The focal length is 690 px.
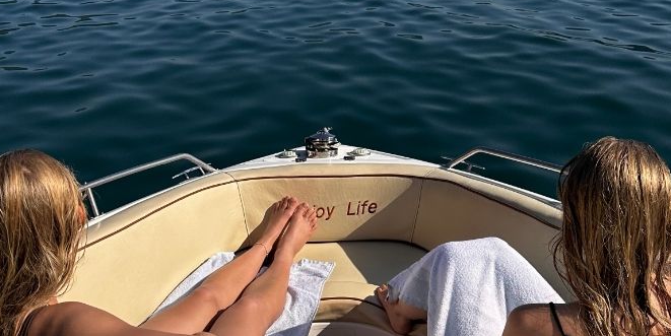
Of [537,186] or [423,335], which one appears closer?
[423,335]

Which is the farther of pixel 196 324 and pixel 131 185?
pixel 131 185

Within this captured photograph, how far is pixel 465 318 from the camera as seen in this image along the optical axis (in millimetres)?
2312

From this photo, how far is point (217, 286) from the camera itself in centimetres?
256

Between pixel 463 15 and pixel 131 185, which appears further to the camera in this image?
pixel 463 15

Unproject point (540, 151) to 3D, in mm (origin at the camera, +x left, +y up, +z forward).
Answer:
(-1577, 126, 5305)

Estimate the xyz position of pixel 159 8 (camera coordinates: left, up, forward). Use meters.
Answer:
(2.38, 2.16, 9.23)

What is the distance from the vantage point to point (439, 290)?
242 cm

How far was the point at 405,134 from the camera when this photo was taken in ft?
18.5

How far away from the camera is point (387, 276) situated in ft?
10.6

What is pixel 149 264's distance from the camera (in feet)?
9.57

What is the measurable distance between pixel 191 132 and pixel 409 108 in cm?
190

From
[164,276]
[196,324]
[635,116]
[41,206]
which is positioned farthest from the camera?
[635,116]

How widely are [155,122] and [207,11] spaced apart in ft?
11.8

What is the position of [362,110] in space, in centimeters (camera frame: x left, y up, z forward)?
(-24, 51, 604)

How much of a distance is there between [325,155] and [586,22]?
5.64 m

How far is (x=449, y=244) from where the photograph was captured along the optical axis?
99.1 inches

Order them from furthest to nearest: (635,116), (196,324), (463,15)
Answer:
1. (463,15)
2. (635,116)
3. (196,324)

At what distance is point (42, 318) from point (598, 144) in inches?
57.9

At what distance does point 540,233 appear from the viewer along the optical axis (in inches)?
115

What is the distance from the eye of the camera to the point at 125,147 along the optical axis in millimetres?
5483

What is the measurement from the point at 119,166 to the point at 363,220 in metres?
2.52

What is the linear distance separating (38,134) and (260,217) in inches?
125
